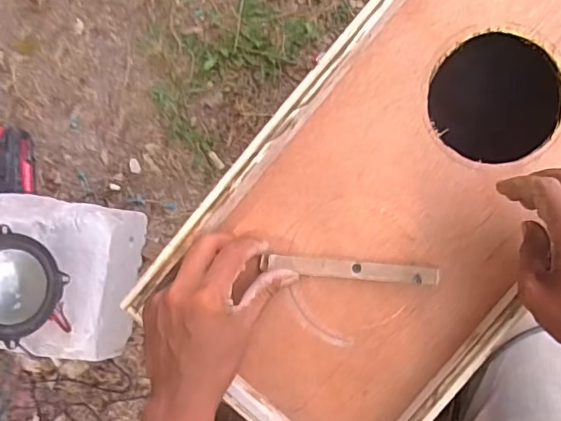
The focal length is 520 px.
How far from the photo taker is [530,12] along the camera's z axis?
455 mm

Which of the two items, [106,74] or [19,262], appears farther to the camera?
[106,74]

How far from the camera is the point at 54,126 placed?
872mm

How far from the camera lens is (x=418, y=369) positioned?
0.443 m

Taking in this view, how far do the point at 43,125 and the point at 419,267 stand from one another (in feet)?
2.199

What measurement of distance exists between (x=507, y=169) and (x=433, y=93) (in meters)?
0.285

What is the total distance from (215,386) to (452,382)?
194mm

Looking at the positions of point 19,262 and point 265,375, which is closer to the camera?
point 265,375

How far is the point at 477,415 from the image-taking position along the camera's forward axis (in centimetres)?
53.2

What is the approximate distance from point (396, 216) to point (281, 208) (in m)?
0.105

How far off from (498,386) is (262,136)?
0.362m

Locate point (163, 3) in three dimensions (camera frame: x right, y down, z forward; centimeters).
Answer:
(-16.4, -29.8, 83.5)

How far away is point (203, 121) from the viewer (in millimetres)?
810

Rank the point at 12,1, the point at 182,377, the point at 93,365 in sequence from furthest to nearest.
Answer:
the point at 12,1
the point at 93,365
the point at 182,377

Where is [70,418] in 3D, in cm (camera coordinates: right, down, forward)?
(-31.5, 32.0, 81.3)

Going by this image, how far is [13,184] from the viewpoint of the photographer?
0.847 m

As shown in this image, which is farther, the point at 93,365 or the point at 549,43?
the point at 93,365

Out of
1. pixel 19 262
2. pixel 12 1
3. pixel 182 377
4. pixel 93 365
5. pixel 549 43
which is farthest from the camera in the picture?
pixel 12 1

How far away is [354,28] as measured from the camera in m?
0.459

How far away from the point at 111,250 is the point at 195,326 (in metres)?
0.359

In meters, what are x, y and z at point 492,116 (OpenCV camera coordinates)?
(0.275, -0.121, 0.662)

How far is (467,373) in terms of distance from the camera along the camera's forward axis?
0.405 metres

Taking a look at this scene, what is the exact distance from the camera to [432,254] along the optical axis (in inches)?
17.69
